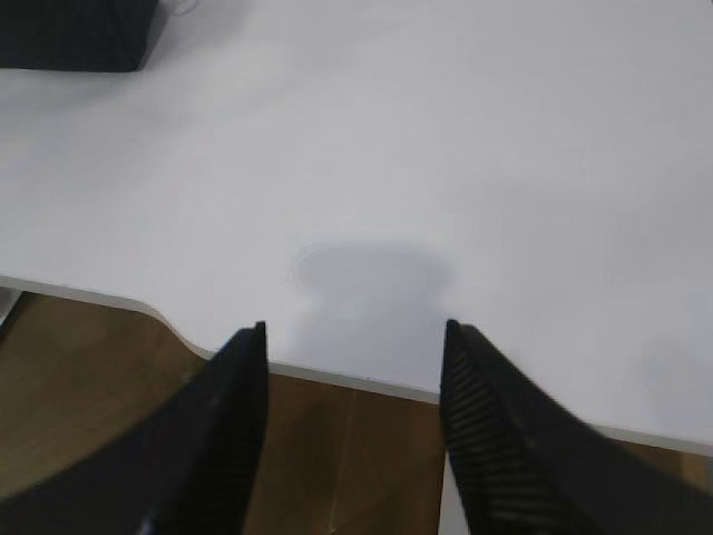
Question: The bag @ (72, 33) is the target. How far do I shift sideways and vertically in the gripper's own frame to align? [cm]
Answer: Shift 22.1 centimeters left and 4.6 centimeters up.

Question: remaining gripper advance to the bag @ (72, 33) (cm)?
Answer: 38.7 centimeters along the approach axis.

